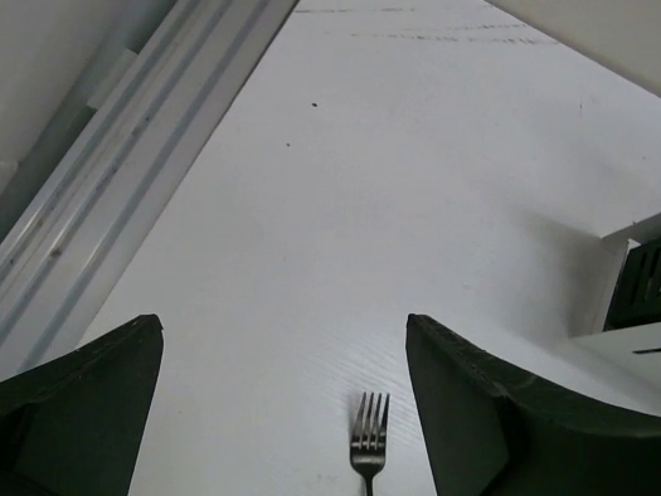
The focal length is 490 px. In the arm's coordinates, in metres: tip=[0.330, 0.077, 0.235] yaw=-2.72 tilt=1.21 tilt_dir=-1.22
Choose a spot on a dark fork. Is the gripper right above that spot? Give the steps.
Dark fork: at (367, 447)
Where the gripper would land: (238, 387)
Error right in the image ≈ 0.096 m
Error up in the image ≈ -0.043 m
Image right, in the arm's axes = (cos(yaw), sin(yaw)) = (cos(-2.72), sin(-2.72)) = (-0.912, -0.409)
Image up, in the arm's axes = (-sin(yaw), cos(yaw)) = (0.409, -0.912)
Move = error right × image right + error up × image up = 0.096 × (-0.912, -0.409) + (-0.043) × (0.409, -0.912) = (-0.105, 0.000) m
Target = tip + move = (0.330, 0.077) + (-0.105, 0.000) = (0.225, 0.077) m
Distance to move = √((-0.105)² + 0.000²) = 0.105 m
Lined up (within 0.02 m)? 0.105 ≥ 0.02, so no
